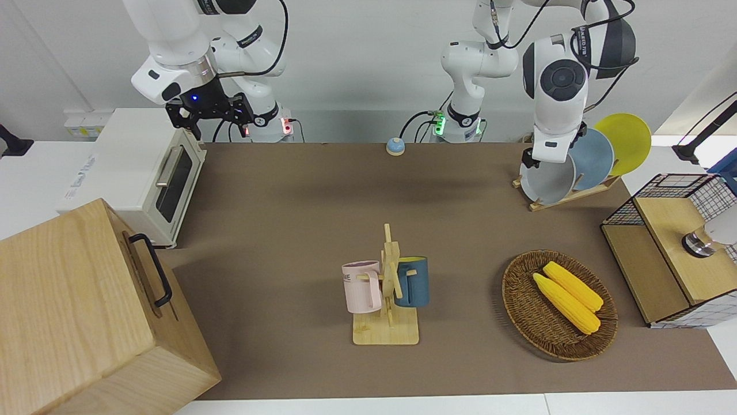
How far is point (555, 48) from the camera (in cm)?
64.2
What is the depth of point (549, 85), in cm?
60.9
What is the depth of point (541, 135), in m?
0.73
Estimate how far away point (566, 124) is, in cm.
67.5
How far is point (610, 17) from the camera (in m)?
0.64
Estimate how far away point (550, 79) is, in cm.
60.8
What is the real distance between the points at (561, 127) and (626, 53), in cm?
15.3
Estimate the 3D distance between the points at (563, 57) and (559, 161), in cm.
20.7
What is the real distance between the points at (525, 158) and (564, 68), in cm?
28.6
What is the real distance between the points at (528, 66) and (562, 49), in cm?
6.0
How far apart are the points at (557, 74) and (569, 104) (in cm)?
5.6
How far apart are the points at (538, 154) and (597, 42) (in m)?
0.22
